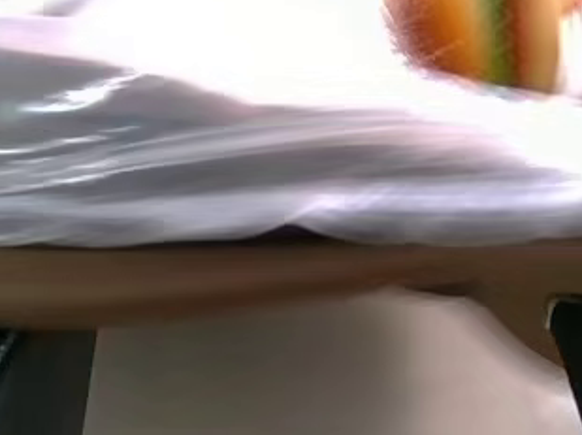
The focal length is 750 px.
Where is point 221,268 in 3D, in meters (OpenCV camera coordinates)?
(-0.007, 0.005, 0.076)

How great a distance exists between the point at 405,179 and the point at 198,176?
0.072 feet

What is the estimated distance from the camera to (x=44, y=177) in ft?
0.263

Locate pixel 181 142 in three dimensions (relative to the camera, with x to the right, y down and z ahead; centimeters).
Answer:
(-1.2, -0.8, 8.1)

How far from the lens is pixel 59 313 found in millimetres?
74

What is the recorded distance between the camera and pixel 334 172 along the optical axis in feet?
0.261

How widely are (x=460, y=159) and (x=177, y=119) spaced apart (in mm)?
31

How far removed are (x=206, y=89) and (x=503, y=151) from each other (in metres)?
0.033

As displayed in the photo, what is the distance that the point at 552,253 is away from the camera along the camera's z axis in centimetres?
8.2

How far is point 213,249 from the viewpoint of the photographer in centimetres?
7.7

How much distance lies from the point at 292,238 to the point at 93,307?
0.021 m

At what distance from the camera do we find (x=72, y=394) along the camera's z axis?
0.274 feet

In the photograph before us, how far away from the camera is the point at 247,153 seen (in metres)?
0.080

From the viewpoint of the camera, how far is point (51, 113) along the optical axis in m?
0.085

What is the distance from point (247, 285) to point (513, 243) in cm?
2.9

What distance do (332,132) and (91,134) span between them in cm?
2.7

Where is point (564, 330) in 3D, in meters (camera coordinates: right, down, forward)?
(0.034, 0.014, 0.093)

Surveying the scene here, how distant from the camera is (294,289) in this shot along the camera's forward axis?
77 millimetres
